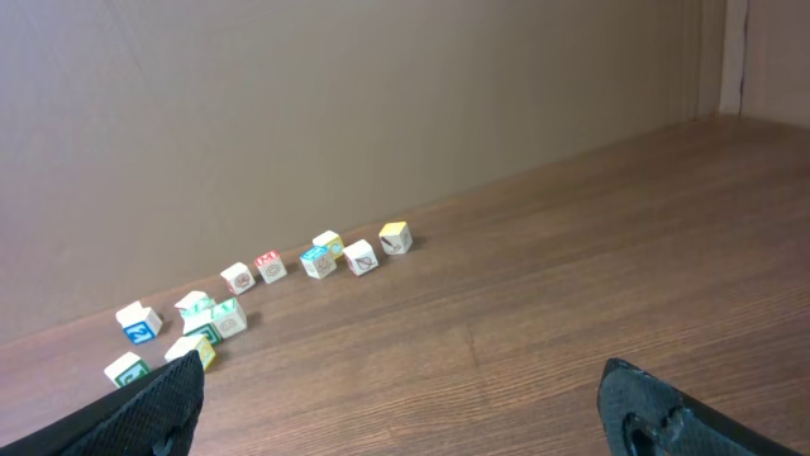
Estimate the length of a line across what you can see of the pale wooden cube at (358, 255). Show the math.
Real size ≈ 3.9 cm
Edge pixels: (353, 243), (367, 272)
Size in the image = √((367 - 353)² + (272 - 243)²) = 32 px
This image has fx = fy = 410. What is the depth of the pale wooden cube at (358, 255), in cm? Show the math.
Distance from the camera = focal length · real size / size in the image = 410 · 3.9 / 32 = 50.0 cm
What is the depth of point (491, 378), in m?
0.316
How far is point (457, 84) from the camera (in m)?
0.568
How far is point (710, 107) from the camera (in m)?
0.617
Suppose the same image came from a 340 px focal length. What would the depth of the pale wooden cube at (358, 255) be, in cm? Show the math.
Distance from the camera = focal length · real size / size in the image = 340 · 3.9 / 32 = 41.4 cm
